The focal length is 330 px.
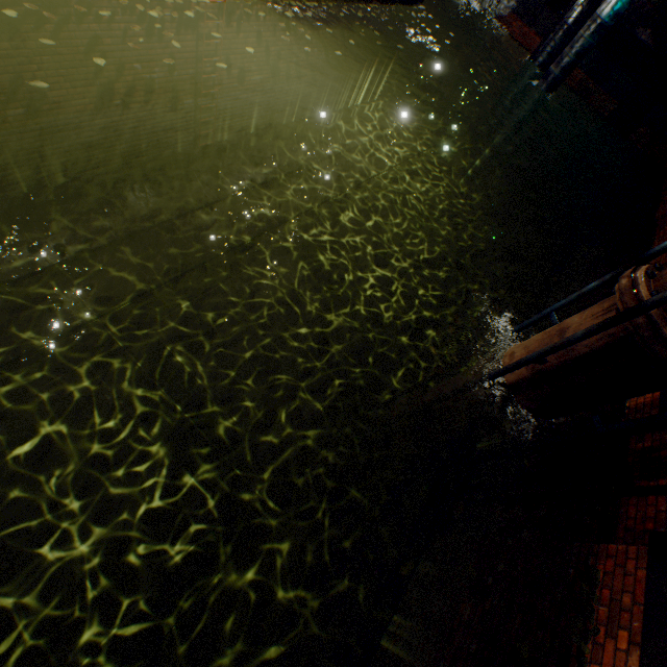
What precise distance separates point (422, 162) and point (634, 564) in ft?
47.8

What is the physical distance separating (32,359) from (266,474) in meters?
4.63

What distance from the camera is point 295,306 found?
864 centimetres

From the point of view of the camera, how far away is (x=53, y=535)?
5094 mm

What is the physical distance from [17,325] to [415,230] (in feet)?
36.0

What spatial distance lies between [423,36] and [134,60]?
48.3ft

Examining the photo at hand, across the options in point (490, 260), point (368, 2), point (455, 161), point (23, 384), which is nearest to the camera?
point (23, 384)

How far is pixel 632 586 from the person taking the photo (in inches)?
125

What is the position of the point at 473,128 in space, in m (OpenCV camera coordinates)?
(6.60, -9.64, 15.70)

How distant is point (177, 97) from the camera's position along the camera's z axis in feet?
22.9

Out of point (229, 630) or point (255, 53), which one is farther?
point (255, 53)

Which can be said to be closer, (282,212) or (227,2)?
(227,2)

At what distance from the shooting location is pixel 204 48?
21.1ft

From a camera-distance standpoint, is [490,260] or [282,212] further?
[490,260]

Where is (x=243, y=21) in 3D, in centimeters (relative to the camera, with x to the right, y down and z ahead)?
(-184, -637, 681)

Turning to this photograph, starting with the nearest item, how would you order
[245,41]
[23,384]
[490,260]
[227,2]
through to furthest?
[23,384] → [227,2] → [245,41] → [490,260]

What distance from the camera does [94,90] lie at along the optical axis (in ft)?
18.9

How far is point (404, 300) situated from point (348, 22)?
7681 mm

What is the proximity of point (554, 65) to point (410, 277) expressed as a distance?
28.1ft

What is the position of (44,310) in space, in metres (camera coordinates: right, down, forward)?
(-5.33, -0.43, 6.14)

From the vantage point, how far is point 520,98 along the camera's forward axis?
13.4m

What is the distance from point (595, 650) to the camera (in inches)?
119

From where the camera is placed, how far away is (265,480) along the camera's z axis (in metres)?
6.37
